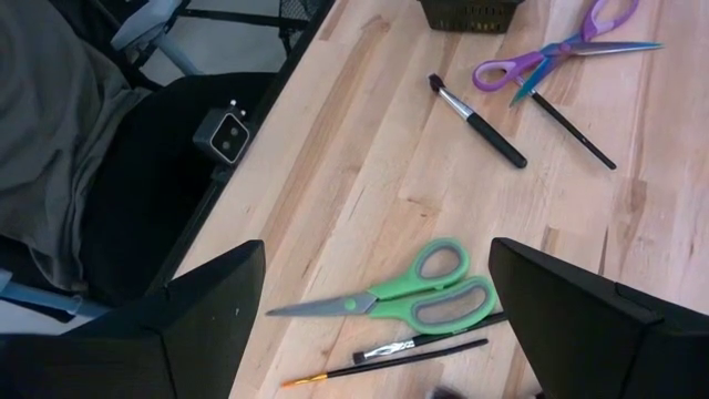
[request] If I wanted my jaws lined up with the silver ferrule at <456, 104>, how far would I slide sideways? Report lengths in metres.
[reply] 0.09 m to the right or so.
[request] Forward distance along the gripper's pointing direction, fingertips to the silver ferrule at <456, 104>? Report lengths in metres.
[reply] About 0.28 m.
